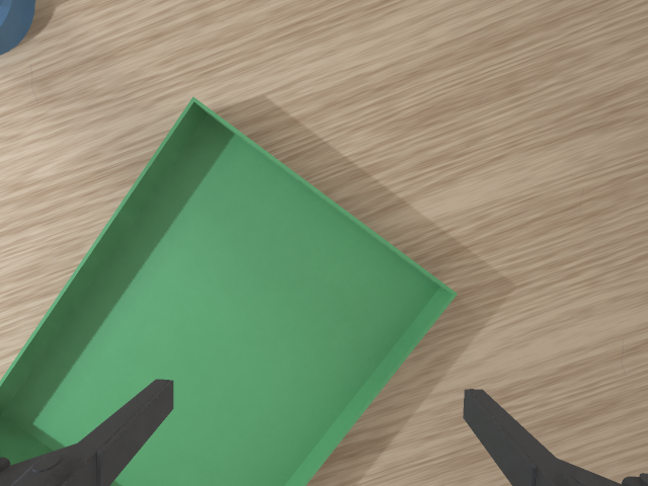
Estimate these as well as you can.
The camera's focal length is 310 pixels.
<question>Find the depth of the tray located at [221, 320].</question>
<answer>26.1 cm</answer>
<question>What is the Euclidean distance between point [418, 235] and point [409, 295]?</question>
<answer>5.0 cm</answer>
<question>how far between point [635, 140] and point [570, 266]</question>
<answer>11.1 cm</answer>
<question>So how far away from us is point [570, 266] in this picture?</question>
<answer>25.6 cm</answer>
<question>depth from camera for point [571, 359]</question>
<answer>26.2 cm</answer>
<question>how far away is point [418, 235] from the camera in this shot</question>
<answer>25.6 cm</answer>
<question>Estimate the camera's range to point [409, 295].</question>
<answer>25.7 cm</answer>
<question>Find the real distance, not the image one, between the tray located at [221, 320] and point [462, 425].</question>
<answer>22.4 cm</answer>
